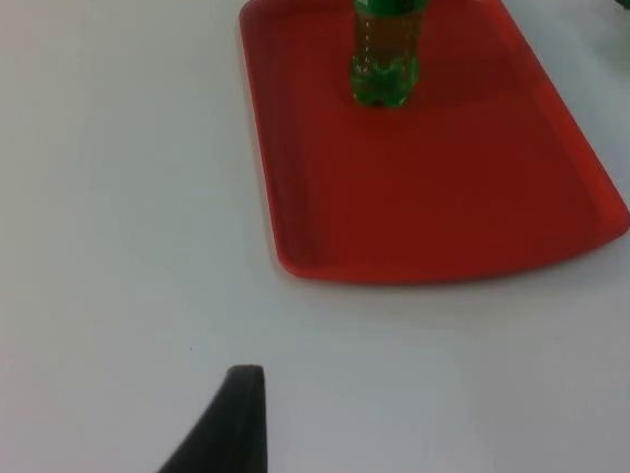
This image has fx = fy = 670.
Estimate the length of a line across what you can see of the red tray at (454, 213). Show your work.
Real size ≈ 25.8 cm
Edges: (259, 146), (561, 99)
Size in the image = √((561 − 259)² + (146 − 99)²) = 306 px
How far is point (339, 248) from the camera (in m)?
0.49
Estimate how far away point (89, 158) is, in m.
0.56
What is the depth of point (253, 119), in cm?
58.3
